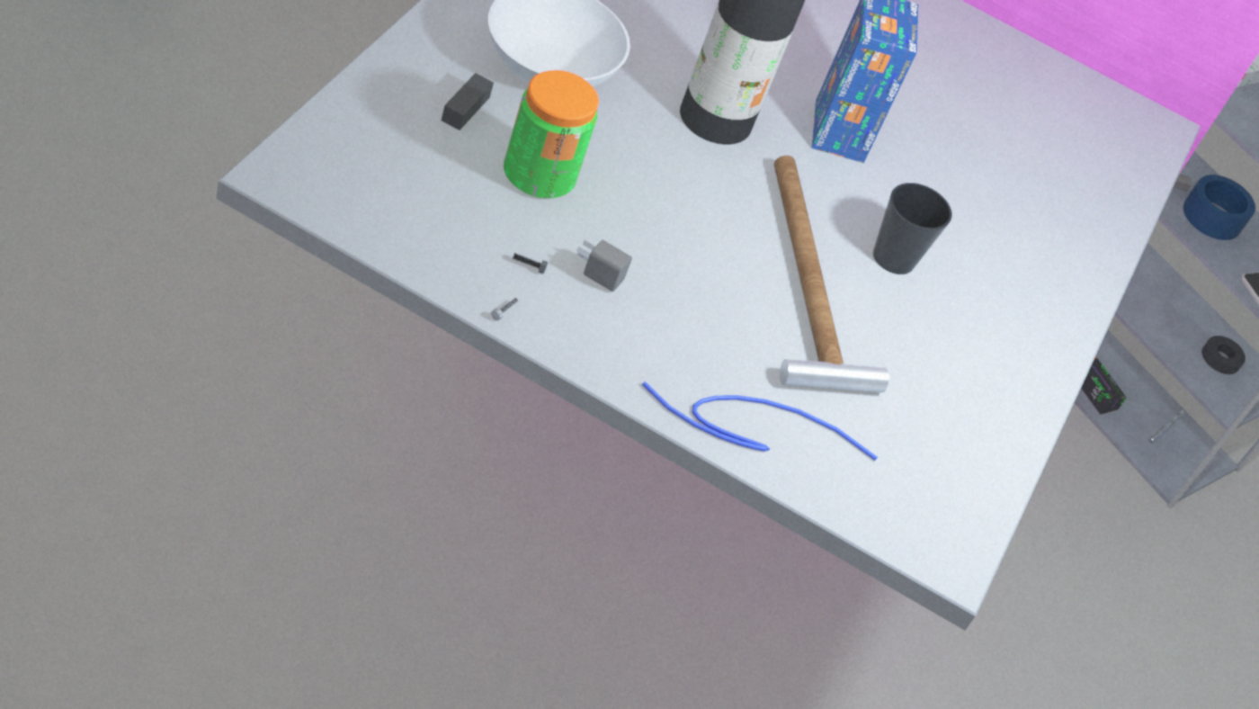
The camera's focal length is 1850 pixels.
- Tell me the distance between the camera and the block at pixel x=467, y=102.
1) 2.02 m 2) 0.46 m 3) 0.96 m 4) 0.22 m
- 1
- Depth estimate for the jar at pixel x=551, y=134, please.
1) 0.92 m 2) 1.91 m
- 2
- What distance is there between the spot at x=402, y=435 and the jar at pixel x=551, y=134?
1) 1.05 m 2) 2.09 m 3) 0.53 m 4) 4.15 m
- 1
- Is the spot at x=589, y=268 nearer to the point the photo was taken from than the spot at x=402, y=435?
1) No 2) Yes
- 2
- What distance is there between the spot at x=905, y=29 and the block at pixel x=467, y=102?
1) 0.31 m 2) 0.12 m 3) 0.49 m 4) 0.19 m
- 3
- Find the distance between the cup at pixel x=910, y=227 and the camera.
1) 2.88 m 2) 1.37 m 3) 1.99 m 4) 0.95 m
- 3
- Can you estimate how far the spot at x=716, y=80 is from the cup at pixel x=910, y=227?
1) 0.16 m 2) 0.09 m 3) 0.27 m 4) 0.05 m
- 3
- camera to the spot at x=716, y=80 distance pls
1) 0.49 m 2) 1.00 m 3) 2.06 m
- 3
